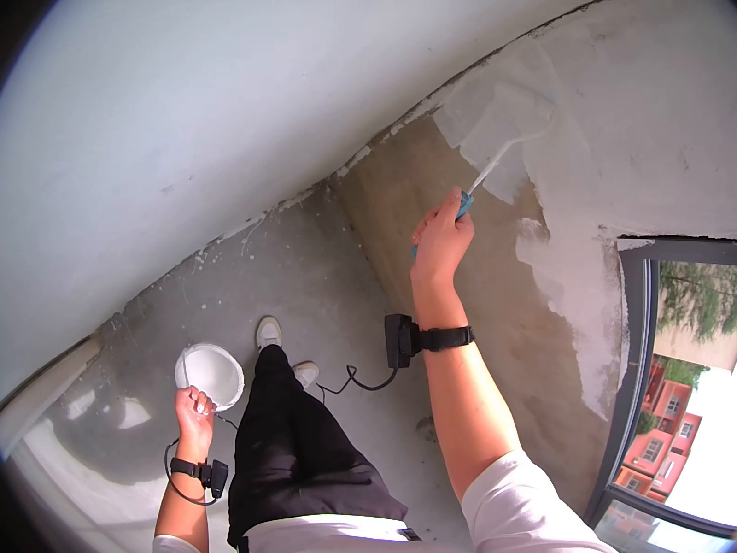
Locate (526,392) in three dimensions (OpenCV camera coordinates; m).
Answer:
(0.436, 0.330, 0.656)

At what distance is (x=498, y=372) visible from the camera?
28.77 inches

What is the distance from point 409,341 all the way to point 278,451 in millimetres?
502

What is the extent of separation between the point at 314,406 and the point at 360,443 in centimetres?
64.7

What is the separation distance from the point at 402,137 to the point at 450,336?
1.584 ft

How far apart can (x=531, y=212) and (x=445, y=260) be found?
0.708ft

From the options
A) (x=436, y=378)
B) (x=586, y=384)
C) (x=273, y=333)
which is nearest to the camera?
(x=436, y=378)

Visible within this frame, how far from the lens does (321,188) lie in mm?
1079

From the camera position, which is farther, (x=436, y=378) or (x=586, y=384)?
(x=586, y=384)

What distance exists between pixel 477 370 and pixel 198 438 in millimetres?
467

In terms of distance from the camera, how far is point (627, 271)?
0.924 feet

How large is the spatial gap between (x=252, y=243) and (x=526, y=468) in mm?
1064

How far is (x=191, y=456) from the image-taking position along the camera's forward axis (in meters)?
0.334

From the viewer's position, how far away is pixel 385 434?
1.259 metres

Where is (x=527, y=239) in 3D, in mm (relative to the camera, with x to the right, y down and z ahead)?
(283, -66, 448)

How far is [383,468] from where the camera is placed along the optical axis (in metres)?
1.283

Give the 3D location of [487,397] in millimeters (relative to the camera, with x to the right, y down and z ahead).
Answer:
(135, 140, 284)

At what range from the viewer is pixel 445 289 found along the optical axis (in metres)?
0.323

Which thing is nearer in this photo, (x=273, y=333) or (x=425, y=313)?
(x=425, y=313)

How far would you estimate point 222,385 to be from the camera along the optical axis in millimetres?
641

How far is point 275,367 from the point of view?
98.1 centimetres

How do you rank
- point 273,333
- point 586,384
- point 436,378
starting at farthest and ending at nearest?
1. point 273,333
2. point 586,384
3. point 436,378
